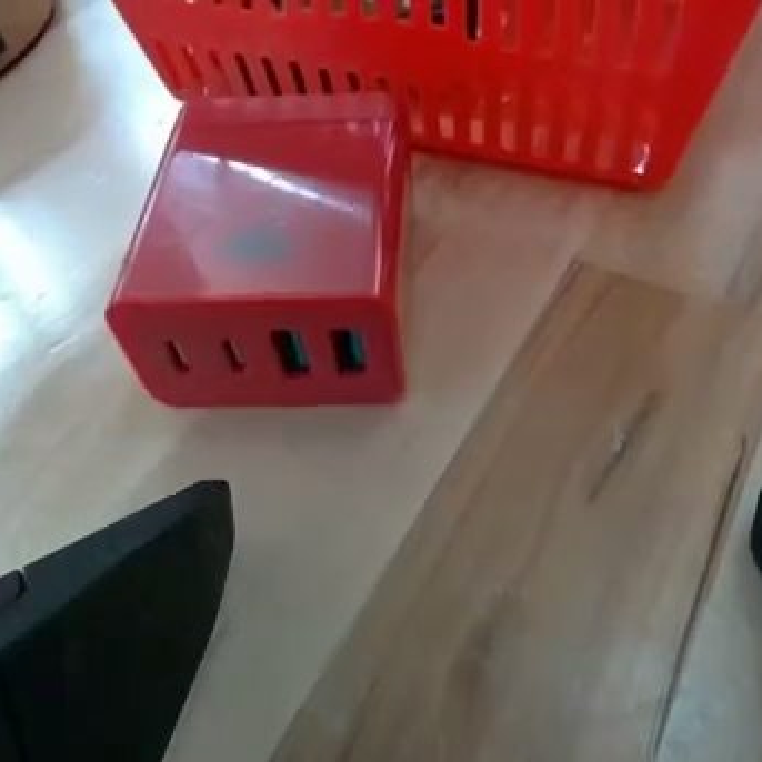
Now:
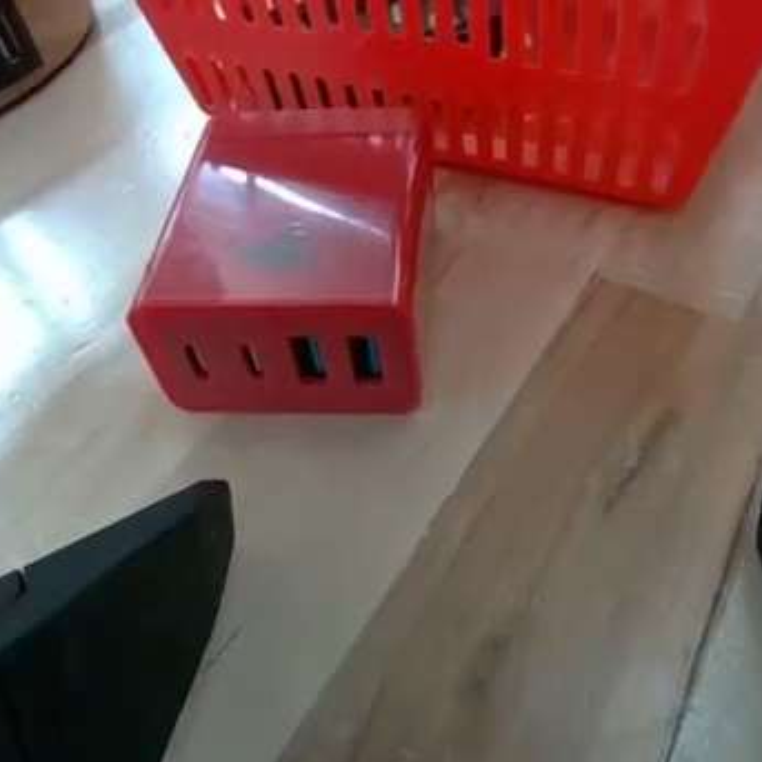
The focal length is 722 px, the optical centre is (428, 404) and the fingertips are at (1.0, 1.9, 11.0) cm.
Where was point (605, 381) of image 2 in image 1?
[587, 365]
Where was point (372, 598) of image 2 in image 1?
[358, 590]
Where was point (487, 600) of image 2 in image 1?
[476, 590]
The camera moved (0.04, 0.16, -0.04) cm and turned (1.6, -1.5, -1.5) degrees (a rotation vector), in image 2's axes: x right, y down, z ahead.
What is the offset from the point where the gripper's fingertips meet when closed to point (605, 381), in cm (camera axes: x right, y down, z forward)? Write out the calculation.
Match in image 1: (587, 365)
Lens distortion: small
Without the rotation = (587, 365) rotated by (-1.6, 1.5, 1.5) degrees = (607, 389)
Shift in y = 389 − 381 = 8 px, too small to triangulate
Depth by eye ≈ 11.4 cm
Right of the camera = (x − centre x) × depth ÷ focal length = (605 − 428) × 11.4 ÷ 722 = 2.8 cm
Down from the camera = (y − centre y) × depth ÷ focal length = (381 − 404) × 11.4 ÷ 722 = -0.4 cm
Offset = (right, down, depth) − fingertips = (2.8, -0.4, 11.4) − (1.0, 1.9, 11.0) = (1.8, -2.3, 0.4) cm
Is that point where the fingertips would close? no
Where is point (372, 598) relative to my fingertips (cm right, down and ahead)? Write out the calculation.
Match in image 1: (358, 590)
Lens distortion: small
Without the rotation = (358, 590) rotated by (-1.6, 1.5, 1.5) degrees = (371, 610)
Shift in y = 610 − 598 = 12 px
Pixels from centre = 610 − 404 = 206 px
Depth = (focal length × move down − pixels from centre × move ahead) ÷ shift = (722 × 0.16 − 206 × (-0.04)) ÷ 12 = (115.52 − (-8.24)) ÷ 12 = 123.76 ÷ 12 = 10.3 cm
Right of the camera = (x − centre x) × depth ÷ focal length = (372 − 428) × 10.3 ÷ 722 = -0.8 cm
Down from the camera = (y − centre y) × depth ÷ focal length = (598 − 404) × 10.3 ÷ 722 = 2.8 cm
Offset = (right, down, depth) − fingertips = (-0.8, 2.8, 10.3) − (1.0, 1.9, 11.0) = (-1.8, 0.9, -0.7) cm
Is that point where the fingertips would close? yes
